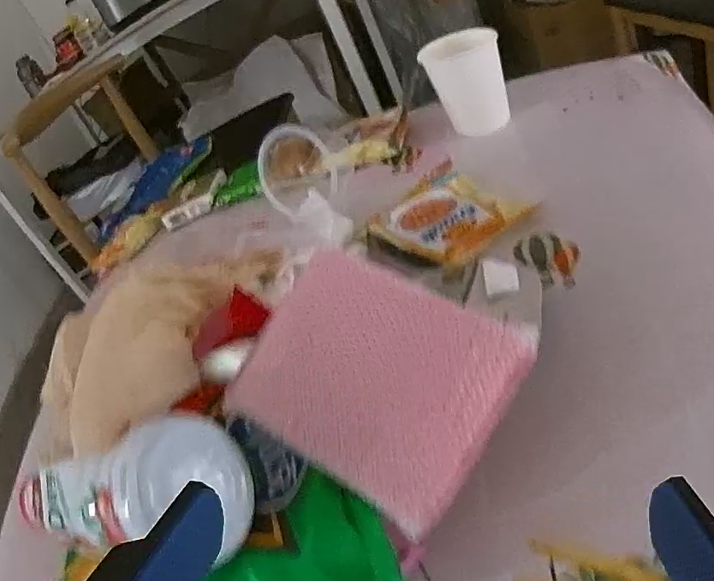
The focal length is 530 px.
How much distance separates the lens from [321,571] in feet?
0.613

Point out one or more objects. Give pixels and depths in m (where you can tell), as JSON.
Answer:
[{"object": "bottle", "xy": [144, 484], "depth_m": 0.181}, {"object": "clear lidded cup", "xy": [289, 163]}, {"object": "white paper cup", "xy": [467, 68], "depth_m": 0.405}, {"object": "pink sheet", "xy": [383, 381], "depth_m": 0.199}]

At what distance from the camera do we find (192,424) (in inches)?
8.07

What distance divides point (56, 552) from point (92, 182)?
4.517 ft

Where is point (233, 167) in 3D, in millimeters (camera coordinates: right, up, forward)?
(-208, 204, 844)

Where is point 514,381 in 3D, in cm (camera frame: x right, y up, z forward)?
(6.0, -3.4, 19.2)

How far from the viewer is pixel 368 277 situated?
21.9cm

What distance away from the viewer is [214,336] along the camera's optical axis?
0.257 meters

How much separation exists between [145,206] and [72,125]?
166.5 cm

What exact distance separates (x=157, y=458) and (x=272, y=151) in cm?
32.2

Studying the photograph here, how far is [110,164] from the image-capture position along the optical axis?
1.412 m

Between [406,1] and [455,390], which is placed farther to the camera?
[406,1]

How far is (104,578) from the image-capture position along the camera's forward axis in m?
0.072

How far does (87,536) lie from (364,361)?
0.519 ft

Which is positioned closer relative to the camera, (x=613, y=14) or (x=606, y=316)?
(x=606, y=316)

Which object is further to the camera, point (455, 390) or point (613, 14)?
point (613, 14)

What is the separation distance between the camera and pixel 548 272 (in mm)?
292

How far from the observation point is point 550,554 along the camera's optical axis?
178 millimetres
